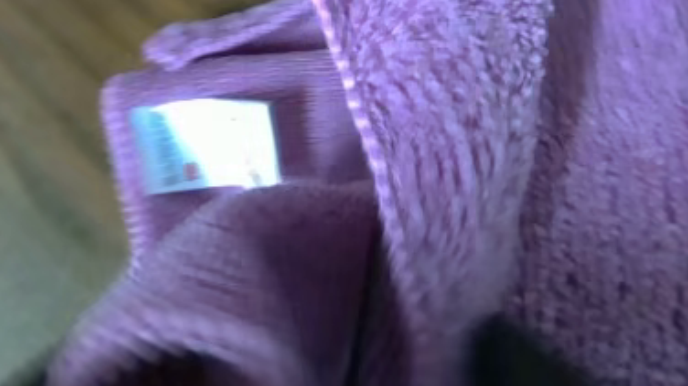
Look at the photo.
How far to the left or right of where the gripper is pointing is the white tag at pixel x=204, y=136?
0.020m left
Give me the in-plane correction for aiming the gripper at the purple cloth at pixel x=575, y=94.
0.058m right, 0.029m up
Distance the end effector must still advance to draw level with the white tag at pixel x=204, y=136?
~0.046m
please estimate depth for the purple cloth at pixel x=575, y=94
~0.123m
